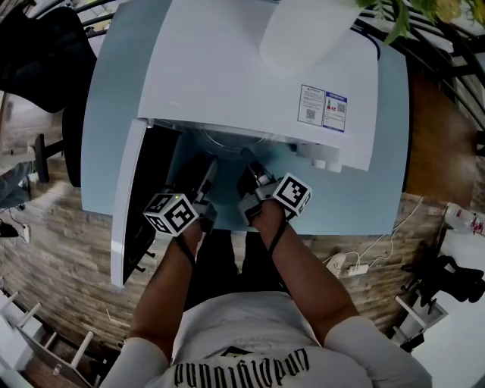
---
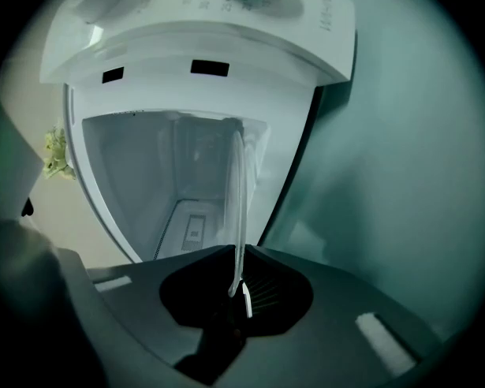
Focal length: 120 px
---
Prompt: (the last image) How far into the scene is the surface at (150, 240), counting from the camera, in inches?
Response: 8.5

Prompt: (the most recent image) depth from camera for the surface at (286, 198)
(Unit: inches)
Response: 5.3

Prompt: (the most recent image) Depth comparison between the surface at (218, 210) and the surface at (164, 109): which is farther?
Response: surface at (218, 210)

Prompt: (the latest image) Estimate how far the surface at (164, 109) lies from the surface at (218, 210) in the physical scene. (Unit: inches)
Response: 14.5

